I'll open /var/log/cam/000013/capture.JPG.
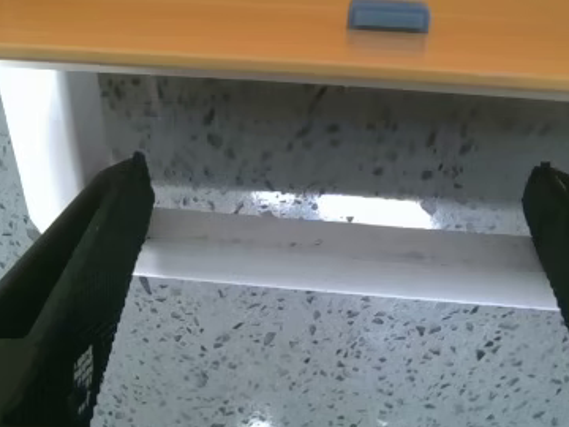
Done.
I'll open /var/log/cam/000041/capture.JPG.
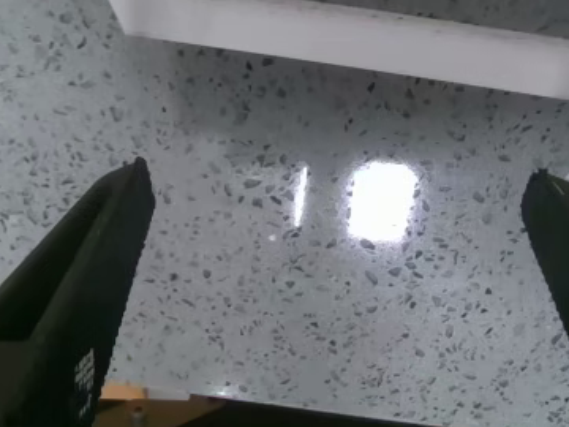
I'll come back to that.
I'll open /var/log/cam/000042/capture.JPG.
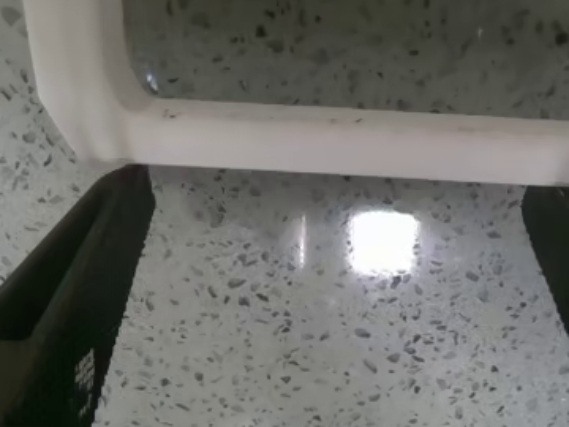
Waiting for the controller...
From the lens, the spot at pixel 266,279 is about 0.16 m away.
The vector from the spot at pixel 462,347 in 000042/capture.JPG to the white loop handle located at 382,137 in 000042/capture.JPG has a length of 0.09 m.
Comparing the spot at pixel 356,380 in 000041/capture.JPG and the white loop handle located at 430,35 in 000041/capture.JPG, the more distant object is the spot at pixel 356,380 in 000041/capture.JPG.
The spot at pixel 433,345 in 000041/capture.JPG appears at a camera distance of 0.19 m.
